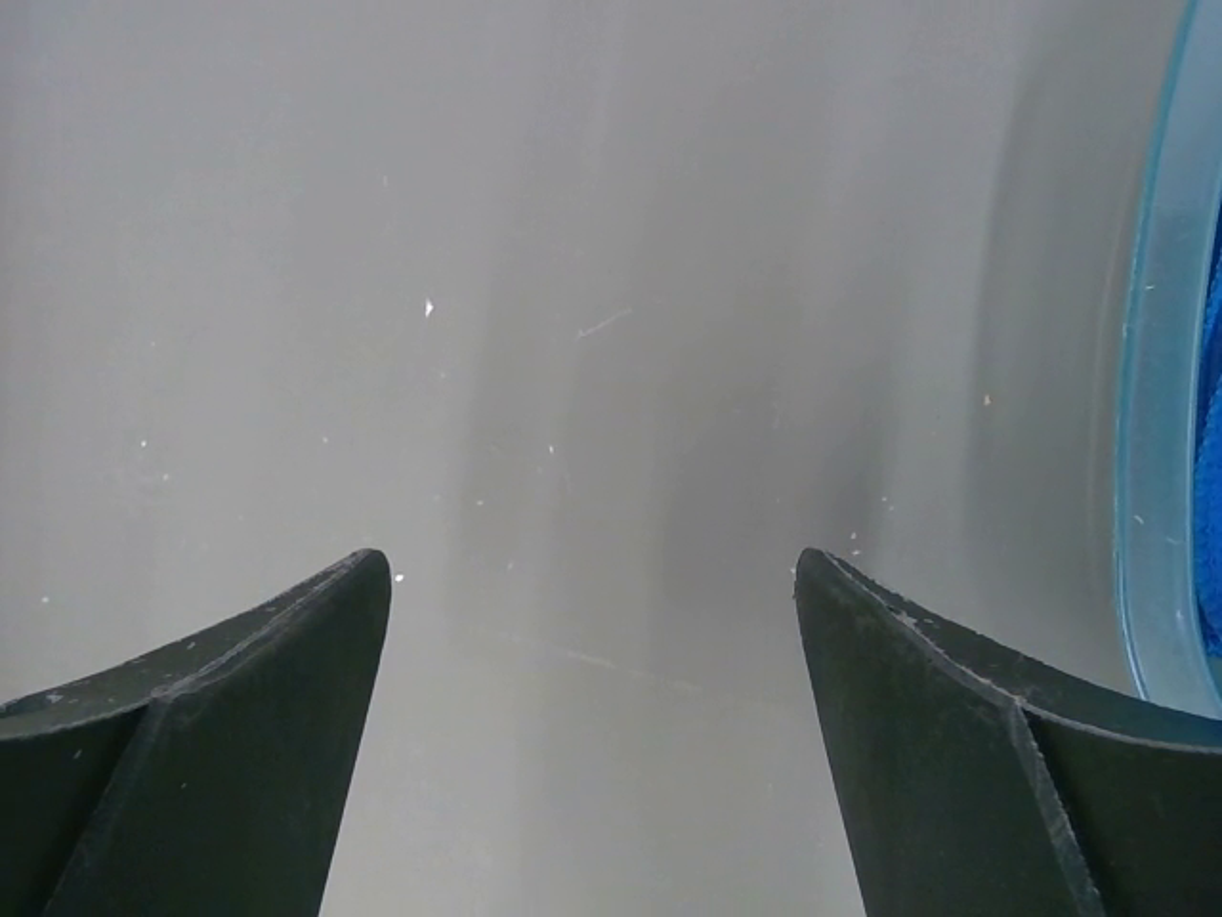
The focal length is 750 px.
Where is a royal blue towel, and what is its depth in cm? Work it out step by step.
Location: (1207, 476)
Endpoints: (1207, 295), (1207, 652)
Span in pixels = 652 - 295 = 357 px
Real span ≈ 9.5 cm
Distance from the camera = focal length × real span / span in pixels = 750 × 9.5 / 357 = 20.0 cm
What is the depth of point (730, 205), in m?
0.258
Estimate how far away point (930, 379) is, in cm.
23.4
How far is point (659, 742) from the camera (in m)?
0.253
